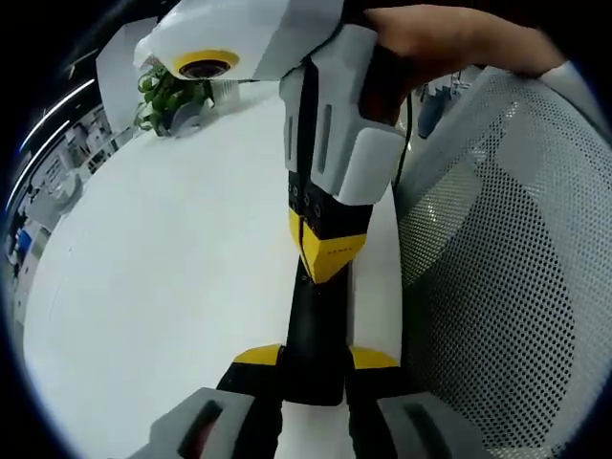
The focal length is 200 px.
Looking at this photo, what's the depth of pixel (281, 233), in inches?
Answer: ~6.8 inches
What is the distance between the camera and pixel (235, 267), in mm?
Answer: ~154 millimetres
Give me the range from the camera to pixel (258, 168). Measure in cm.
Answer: ~22.9 centimetres
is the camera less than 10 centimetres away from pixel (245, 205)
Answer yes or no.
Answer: no
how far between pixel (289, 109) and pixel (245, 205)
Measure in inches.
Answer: ~4.8 inches
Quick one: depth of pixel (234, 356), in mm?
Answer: ~115 millimetres
